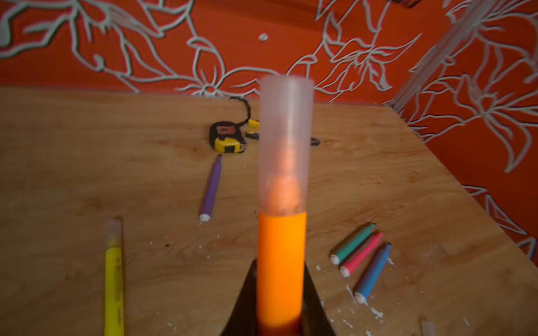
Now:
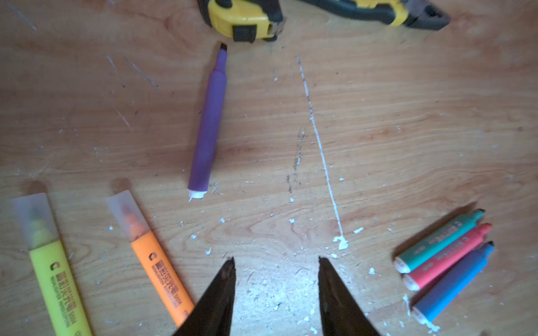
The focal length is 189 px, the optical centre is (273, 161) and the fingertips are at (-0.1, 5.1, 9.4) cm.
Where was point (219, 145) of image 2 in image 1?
[216, 196]
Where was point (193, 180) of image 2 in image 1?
[204, 209]
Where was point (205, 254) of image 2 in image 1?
[207, 258]
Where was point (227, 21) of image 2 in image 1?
[222, 145]
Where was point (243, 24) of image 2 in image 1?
[229, 146]
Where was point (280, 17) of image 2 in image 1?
[244, 142]
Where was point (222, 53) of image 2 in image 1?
[219, 157]
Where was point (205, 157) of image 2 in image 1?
[211, 199]
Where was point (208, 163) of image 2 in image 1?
[212, 202]
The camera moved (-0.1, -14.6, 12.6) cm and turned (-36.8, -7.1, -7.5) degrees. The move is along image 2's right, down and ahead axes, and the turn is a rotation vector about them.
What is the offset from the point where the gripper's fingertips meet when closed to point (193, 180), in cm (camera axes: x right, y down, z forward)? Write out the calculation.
Same point in image 1: (204, 209)
Lens distortion: small
With the camera's turn undone = (204, 209) rotated by (36.8, 7.1, 7.5) degrees = (229, 75)
Shift in y = 75 - 180 = -105 px
Pixels from centre = 75 - 161 = -86 px
Depth = (focal length * move down - pixels from centre * move ahead) / shift = (189 * (-14.6) - (-86) * 12.6) / (-105) = (-2759.4 - (-1083.6)) / (-105) = -1675.8 / (-105) = 16.0 cm
Right of the camera = (x - centre x) * depth / focal length = (193 - 273) * 16.0 / 189 = -6.8 cm
Down from the camera = (y - centre y) * depth / focal length = (180 - 161) * 16.0 / 189 = 1.6 cm
Offset = (right, down, depth) - fingertips = (-6.8, 1.6, 16.0) - (-0.1, 5.1, 9.4) = (-6.7, -3.5, 6.6) cm
Between the fingers? no
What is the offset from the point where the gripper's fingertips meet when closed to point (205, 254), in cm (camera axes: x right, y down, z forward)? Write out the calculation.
Same point in image 1: (207, 258)
Lens distortion: small
With the camera's turn undone = (207, 258) rotated by (36.8, 7.1, 7.5) degrees = (234, 121)
Shift in y = 121 - 254 = -133 px
Pixels from centre = 121 - 161 = -40 px
Depth = (focal length * move down - pixels from centre * move ahead) / shift = (189 * (-14.6) - (-40) * 12.6) / (-133) = (-2759.4 - (-504)) / (-133) = -2255.4 / (-133) = 17.0 cm
Right of the camera ~ -6.2 cm
Down from the camera ~ 7.9 cm
Offset = (right, down, depth) - fingertips = (-6.2, 7.9, 17.0) - (-0.1, 5.1, 9.4) = (-6.1, 2.8, 7.6) cm
Between the fingers? no
